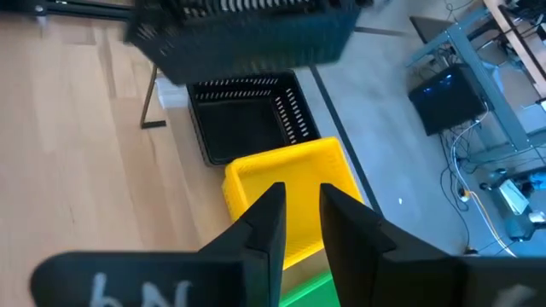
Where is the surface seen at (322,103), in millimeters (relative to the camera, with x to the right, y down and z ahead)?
(349, -342, 1957)

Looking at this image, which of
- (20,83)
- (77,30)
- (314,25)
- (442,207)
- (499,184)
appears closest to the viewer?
(314,25)

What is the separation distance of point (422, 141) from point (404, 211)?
778mm

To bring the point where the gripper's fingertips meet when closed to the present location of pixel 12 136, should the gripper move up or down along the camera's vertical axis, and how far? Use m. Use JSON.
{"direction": "up", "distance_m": 0.040}

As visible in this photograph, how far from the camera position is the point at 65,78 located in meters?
0.44

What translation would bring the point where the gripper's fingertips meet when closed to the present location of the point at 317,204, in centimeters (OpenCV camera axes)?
(5.0, 5.4, 27.0)

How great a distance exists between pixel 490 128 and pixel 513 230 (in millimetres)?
994

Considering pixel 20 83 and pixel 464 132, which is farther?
pixel 464 132

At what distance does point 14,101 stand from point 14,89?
1.8cm

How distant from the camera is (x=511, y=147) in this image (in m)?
2.31

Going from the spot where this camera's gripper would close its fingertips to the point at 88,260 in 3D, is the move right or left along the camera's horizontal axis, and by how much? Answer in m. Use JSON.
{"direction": "left", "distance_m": 0.033}

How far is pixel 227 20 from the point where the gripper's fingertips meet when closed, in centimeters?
12.1

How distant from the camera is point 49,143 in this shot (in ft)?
1.29

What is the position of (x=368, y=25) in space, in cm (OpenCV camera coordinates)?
(94.2, -125.4, 270.7)

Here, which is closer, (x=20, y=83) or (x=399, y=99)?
(x=20, y=83)

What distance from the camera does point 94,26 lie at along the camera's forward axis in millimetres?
493

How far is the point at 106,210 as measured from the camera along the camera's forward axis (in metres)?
0.40

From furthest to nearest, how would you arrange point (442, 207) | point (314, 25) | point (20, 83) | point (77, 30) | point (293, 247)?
point (442, 207)
point (77, 30)
point (20, 83)
point (293, 247)
point (314, 25)

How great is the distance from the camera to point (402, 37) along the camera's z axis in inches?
116.96

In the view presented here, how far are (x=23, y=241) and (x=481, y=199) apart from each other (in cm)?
314.7

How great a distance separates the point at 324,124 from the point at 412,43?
6.383 feet

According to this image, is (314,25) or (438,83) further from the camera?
(438,83)

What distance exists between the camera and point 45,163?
381 mm

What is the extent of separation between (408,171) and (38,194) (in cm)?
225.7

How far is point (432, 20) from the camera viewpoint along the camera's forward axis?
3.44 metres

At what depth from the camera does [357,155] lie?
6.334ft

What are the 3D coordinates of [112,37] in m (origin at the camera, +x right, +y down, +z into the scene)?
(-0.298, -0.211, 0.501)
